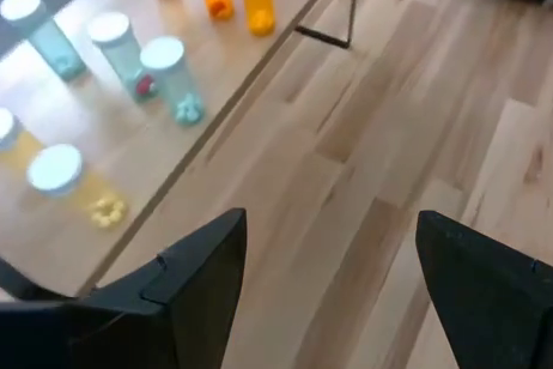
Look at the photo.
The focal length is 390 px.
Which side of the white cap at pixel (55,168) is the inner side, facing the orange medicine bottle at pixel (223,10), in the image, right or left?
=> right
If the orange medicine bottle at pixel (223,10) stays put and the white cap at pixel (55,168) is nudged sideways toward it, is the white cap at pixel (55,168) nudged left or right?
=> right
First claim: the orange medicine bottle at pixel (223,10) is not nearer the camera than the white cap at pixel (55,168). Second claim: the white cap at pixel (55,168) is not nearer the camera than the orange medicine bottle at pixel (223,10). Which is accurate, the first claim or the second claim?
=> the first claim
